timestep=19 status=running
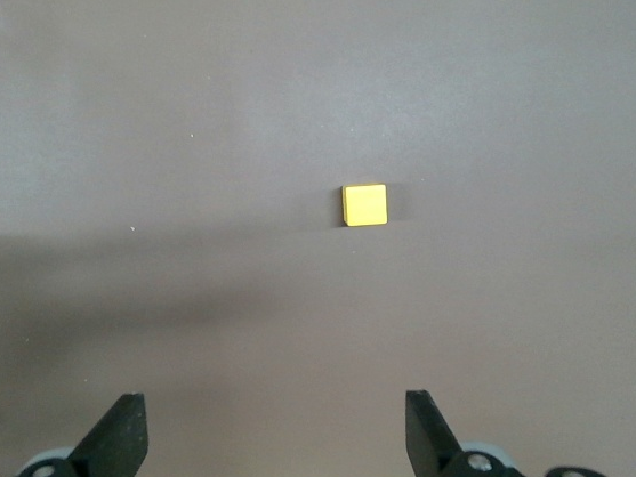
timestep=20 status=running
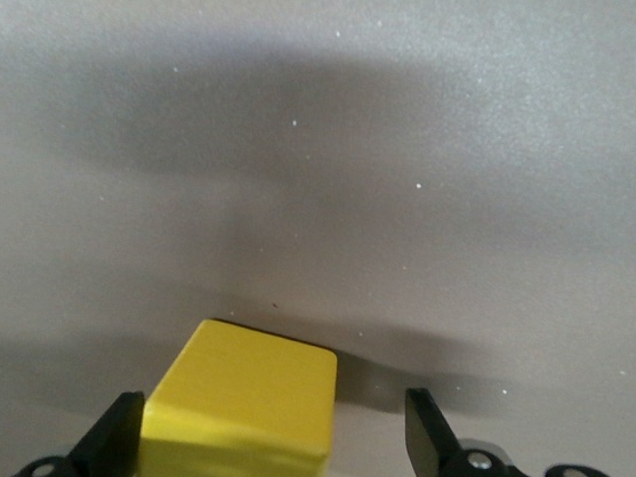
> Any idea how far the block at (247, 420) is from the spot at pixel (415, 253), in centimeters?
About 7.2 cm.
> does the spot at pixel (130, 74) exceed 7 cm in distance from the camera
Yes.
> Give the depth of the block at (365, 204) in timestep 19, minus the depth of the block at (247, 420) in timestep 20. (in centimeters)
43.8 cm.
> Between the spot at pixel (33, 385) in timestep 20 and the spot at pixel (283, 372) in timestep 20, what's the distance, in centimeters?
About 11.1 cm.
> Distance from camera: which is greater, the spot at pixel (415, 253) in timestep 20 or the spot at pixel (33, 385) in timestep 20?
The spot at pixel (33, 385) in timestep 20.
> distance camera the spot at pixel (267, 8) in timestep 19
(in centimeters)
About 55.7 cm.
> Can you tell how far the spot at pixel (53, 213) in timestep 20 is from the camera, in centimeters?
About 15.1 cm.
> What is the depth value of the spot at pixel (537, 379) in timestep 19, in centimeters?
About 65.4 cm.
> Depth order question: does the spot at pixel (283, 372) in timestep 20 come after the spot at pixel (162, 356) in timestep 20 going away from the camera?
No.
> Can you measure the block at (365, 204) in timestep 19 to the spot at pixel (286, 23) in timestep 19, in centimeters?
About 25.4 cm.
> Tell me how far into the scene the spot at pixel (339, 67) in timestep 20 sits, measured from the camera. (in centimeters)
About 12.8 cm.
